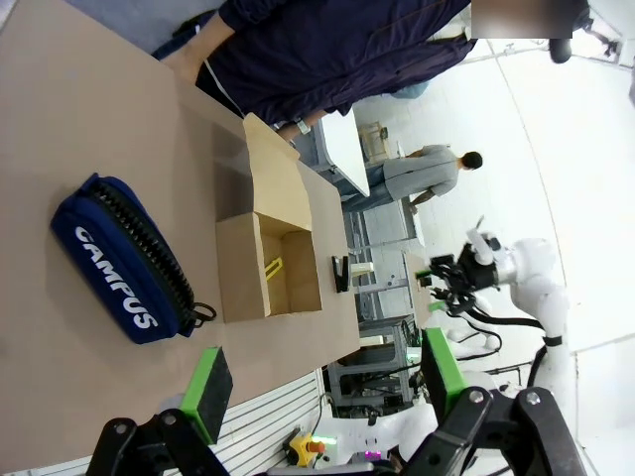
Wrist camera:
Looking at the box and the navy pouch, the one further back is the box.
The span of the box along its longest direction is 41.0 centimetres.
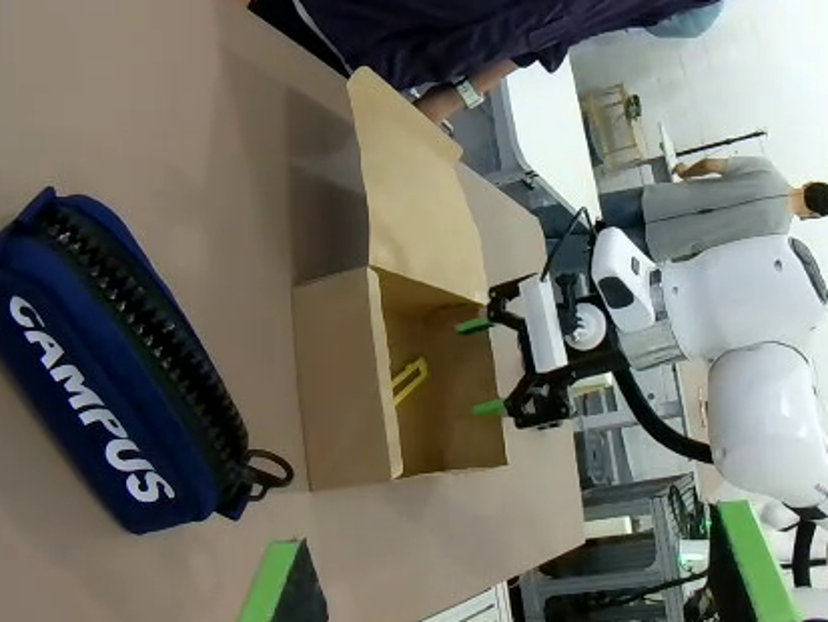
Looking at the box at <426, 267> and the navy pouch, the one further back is the box.
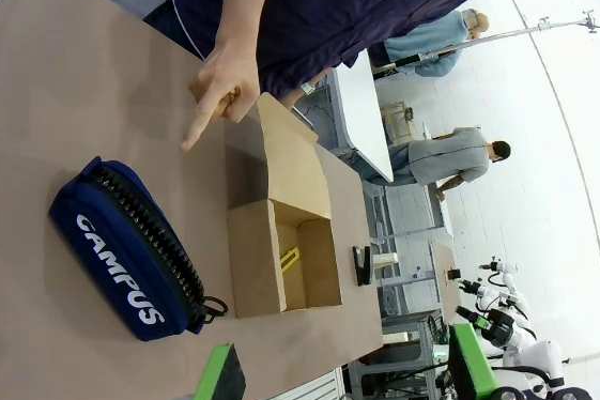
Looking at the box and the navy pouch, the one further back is the box.
